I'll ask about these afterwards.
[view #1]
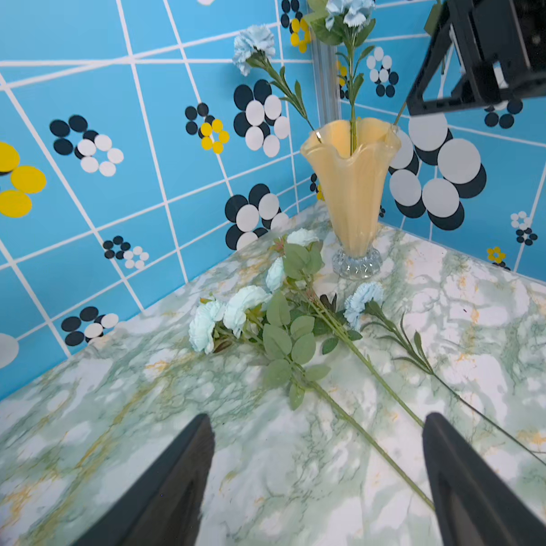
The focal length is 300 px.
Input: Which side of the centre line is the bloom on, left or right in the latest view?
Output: right
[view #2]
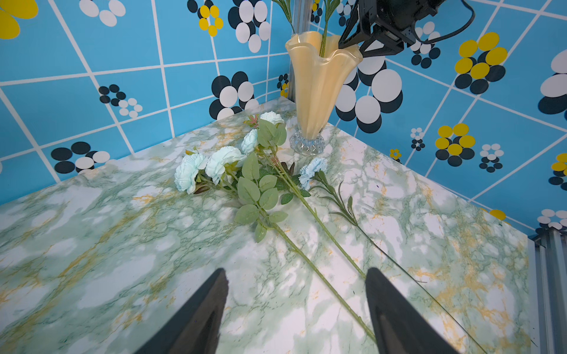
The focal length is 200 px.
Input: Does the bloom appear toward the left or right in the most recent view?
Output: left
